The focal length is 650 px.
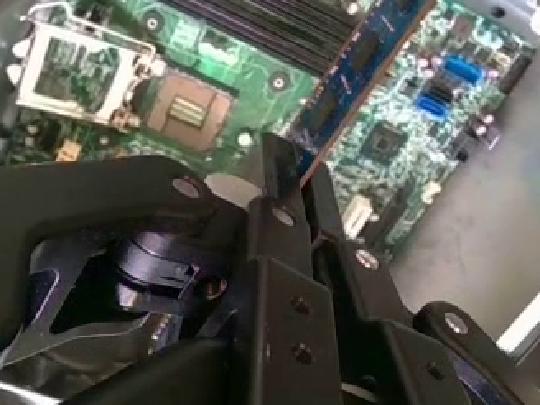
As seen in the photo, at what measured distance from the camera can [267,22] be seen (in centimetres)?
33.9

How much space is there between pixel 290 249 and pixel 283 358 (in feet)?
0.12

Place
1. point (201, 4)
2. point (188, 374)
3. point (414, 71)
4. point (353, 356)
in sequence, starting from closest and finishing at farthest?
point (188, 374) → point (353, 356) → point (201, 4) → point (414, 71)

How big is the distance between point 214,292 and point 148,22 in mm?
258

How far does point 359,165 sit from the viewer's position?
0.39 metres

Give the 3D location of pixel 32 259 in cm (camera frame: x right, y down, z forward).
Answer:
(-3.2, 0.8, 8.7)

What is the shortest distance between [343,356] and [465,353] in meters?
0.02

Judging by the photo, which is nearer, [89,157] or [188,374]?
[188,374]

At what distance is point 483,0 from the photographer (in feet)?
1.15

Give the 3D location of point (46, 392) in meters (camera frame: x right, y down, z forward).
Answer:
(-0.097, 0.082, 0.280)

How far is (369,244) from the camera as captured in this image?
0.41 meters

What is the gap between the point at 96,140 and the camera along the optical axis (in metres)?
0.37

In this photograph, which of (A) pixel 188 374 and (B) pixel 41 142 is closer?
(A) pixel 188 374

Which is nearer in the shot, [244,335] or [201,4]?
[244,335]

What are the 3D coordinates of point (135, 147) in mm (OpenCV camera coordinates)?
(-78, -32, 376)

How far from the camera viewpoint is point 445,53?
1.160 feet

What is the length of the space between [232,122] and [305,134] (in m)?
0.22

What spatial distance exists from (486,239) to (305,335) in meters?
0.28

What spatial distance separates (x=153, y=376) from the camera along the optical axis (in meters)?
0.07

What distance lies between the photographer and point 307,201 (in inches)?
5.60

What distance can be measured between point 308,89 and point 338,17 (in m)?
0.04

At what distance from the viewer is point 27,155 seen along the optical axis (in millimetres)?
378

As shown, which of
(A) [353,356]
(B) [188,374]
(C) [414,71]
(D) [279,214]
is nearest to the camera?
(B) [188,374]
